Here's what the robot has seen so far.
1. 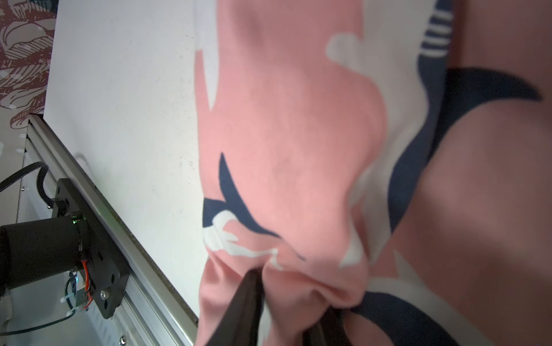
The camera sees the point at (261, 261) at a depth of 8.5 cm.
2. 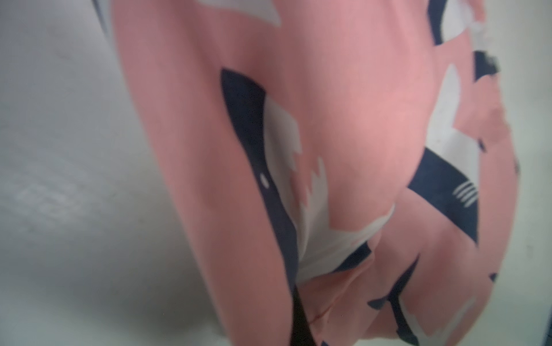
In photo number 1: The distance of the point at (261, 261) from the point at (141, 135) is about 18.7 cm.
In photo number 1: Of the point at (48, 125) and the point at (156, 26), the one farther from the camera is the point at (48, 125).
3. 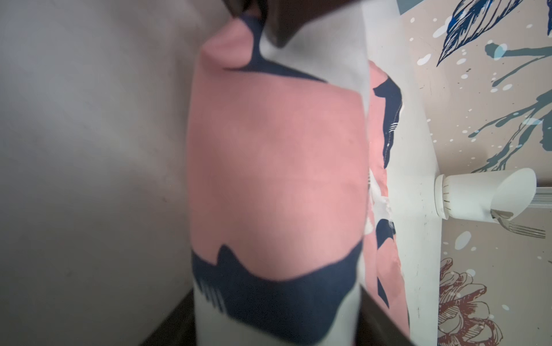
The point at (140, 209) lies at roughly 7.3 cm from the camera.
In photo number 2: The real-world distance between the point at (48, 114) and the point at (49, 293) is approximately 6.0 cm.
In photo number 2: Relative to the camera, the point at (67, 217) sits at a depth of 7.0 cm.
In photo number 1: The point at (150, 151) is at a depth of 19.1 cm.
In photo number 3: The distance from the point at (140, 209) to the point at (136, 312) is 3.5 cm.
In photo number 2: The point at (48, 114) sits 6.5 cm from the camera.
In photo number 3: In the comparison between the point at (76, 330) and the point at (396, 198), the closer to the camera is the point at (76, 330).
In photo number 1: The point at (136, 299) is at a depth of 20.4 cm.
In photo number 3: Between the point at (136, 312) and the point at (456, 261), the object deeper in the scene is the point at (456, 261).
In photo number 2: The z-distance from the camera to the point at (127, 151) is 7.5 cm.
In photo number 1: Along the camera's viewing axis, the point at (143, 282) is 19.8 cm out.
